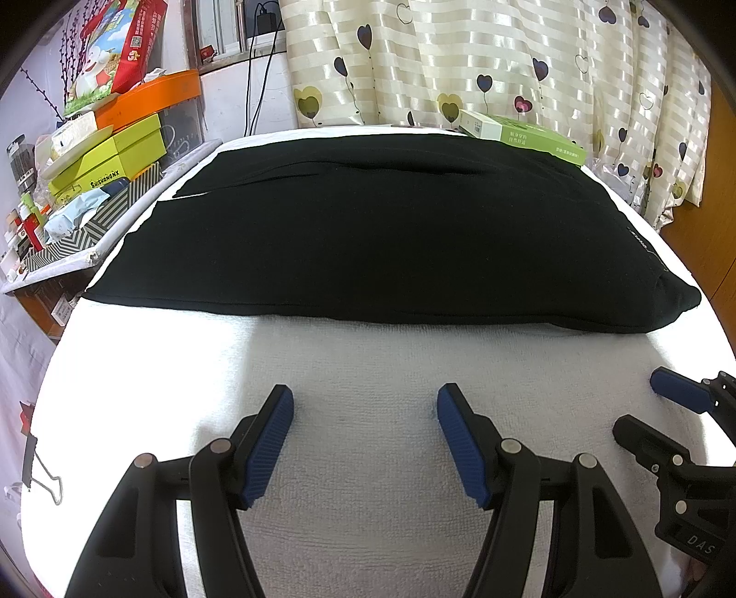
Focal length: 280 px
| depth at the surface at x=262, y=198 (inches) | 9.1 |
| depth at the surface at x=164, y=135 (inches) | 15.4 |
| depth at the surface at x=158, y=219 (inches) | 9.0 |
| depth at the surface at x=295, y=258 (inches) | 6.8 |
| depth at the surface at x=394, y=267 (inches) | 6.4 |
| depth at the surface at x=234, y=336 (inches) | 5.6 |
